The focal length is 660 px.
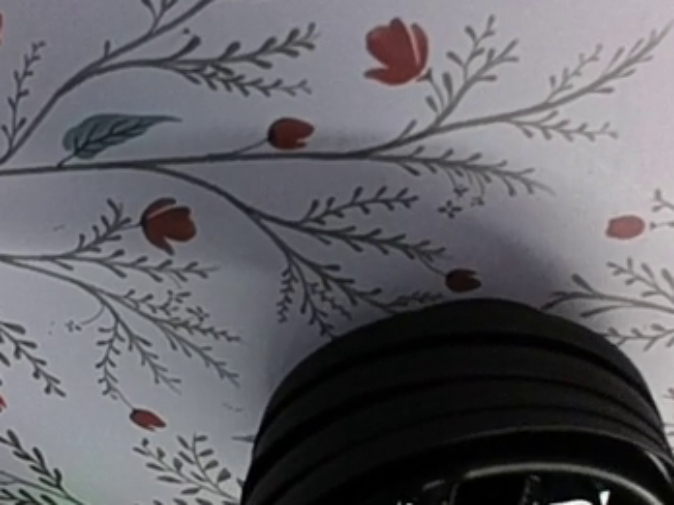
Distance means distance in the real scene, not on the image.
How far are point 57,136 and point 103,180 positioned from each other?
13mm

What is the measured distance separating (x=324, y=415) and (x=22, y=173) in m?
0.078

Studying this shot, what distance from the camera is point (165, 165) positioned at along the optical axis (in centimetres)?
12.4

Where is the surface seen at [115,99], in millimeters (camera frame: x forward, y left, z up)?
(118, 42, 29)

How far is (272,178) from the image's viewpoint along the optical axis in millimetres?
126

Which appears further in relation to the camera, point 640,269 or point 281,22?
point 640,269

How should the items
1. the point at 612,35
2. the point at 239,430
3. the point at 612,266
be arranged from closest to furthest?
1. the point at 612,35
2. the point at 612,266
3. the point at 239,430

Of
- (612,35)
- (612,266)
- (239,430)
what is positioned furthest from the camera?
(239,430)

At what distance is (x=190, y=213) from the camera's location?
0.426 ft

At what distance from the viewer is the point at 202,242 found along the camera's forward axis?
13.3cm

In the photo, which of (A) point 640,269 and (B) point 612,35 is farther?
(A) point 640,269

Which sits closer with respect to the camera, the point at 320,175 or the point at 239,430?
the point at 320,175

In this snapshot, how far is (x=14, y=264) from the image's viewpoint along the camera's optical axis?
0.449 ft

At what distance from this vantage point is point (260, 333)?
14.4 centimetres

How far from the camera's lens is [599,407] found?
106 mm

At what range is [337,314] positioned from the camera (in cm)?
14.1

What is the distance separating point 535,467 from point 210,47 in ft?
0.293

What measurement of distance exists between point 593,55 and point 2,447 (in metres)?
0.180

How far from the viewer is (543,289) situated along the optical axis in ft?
0.449

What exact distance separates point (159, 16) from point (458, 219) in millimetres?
69

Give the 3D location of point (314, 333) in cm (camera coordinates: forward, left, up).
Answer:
(14.3, 0.5, -1.8)

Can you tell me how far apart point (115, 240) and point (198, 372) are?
0.124ft

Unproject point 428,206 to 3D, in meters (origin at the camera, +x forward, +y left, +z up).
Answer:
(0.128, -0.018, 0.009)
